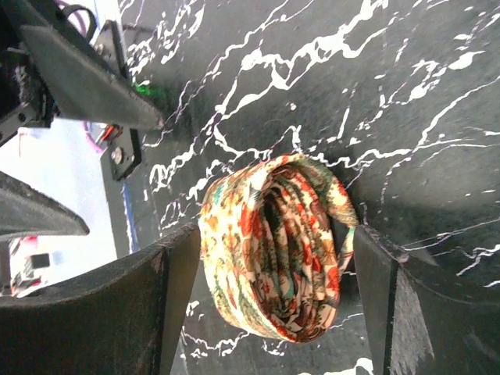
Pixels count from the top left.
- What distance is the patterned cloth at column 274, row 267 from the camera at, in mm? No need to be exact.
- 183 mm
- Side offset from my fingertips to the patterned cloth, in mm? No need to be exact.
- 2 mm left
